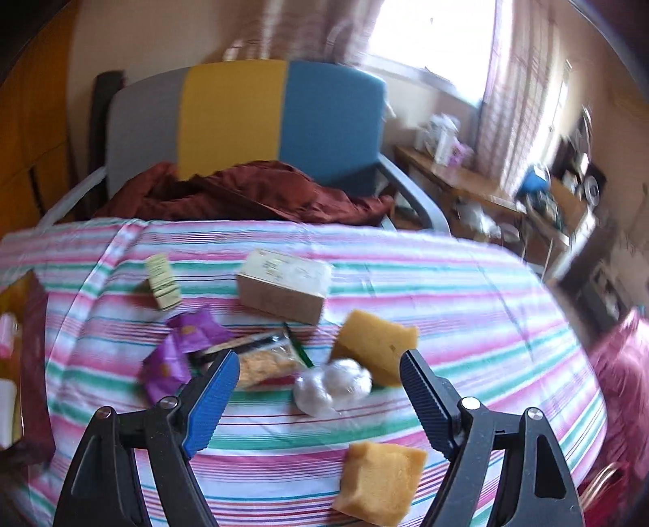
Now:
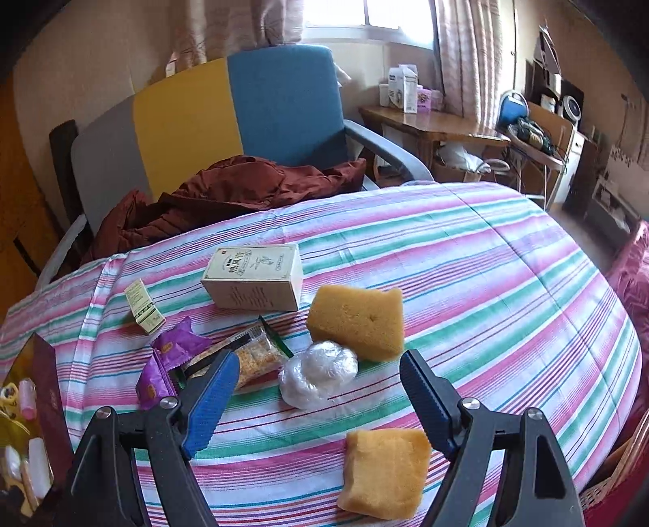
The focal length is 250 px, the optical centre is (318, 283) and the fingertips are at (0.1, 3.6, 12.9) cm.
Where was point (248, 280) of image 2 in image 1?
[284, 287]
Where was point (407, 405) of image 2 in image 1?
[402, 428]
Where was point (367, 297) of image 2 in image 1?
[390, 328]
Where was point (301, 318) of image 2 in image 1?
[320, 333]
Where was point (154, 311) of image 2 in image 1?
[176, 289]
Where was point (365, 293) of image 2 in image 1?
[389, 325]
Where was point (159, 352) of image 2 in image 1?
[179, 332]
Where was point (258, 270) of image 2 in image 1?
[295, 280]
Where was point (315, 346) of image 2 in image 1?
[339, 362]
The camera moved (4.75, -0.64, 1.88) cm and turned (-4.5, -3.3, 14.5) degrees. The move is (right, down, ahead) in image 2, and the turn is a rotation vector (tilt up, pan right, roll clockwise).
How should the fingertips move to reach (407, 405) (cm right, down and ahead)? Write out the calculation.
Match in image 1: (402, 428)
Lens distortion: too large to triangulate
Depth by eye: about 18.7 cm
Right of the camera: about 7.6 cm
Down from the camera: about 10.6 cm
From the fingertips = (right, down, depth) - fingertips = (7.6, 10.6, 18.7) - (0.1, 3.6, 12.9) = (7.5, 7.0, 5.8) cm
Between the fingers? no
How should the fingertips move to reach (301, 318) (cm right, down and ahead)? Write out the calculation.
Match in image 1: (320, 333)
Lens distortion: small
Corrected for the turn = (320, 333) rotated by (4.5, 3.3, -14.5) degrees = (344, 309)
Shift in x = 344 - 301 = 43 px
Pixels from centre = 344 - 318 = 26 px
Depth = (focal length * move right - pixels from centre * move ahead) / shift = (250 * 4.75 - 26 * 1.88) / 43 = (1187.5 - 48.88) / 43 = 1138.62 / 43 = 26.5 cm
Right of the camera = (x - centre x) * depth / focal length = (301 - 318) * 26.5 / 250 = -1.8 cm
Down from the camera = (y - centre y) * depth / focal length = (318 - 283) * 26.5 / 250 = 3.7 cm
From the fingertips = (right, down, depth) - fingertips = (-1.8, 3.7, 26.5) - (0.1, 3.6, 12.9) = (-1.9, 0.1, 13.6) cm
Between the fingers? no
